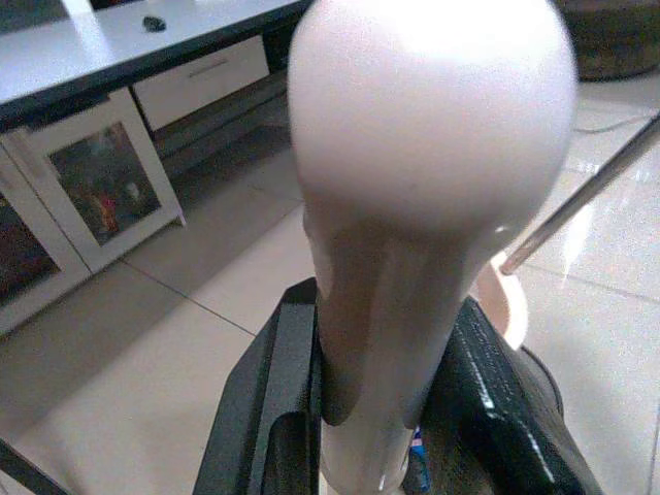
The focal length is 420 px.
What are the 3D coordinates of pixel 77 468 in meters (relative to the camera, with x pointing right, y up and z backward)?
(-0.484, -0.422, -0.791)

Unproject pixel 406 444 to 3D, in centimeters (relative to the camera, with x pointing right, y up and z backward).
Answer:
(1.6, -4.2, -8.9)

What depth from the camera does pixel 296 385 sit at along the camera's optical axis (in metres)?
0.060

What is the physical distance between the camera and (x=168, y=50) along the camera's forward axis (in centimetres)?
54.9

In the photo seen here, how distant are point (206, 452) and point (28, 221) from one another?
1.173m

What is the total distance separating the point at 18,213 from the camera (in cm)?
97.2

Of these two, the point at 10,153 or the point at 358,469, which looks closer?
the point at 358,469

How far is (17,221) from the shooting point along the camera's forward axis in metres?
0.978

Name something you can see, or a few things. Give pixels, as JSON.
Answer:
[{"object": "broom handle", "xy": [413, 206]}]

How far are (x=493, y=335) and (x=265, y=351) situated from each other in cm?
3.7

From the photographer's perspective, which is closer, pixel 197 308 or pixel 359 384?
pixel 359 384

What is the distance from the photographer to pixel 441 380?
0.066 m

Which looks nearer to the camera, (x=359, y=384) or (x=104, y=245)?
(x=359, y=384)

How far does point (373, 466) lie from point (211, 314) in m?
0.989

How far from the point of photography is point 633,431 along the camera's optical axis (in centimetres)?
69.6

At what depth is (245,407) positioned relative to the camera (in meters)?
0.061

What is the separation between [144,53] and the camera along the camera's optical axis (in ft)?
1.738

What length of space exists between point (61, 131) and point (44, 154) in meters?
0.067
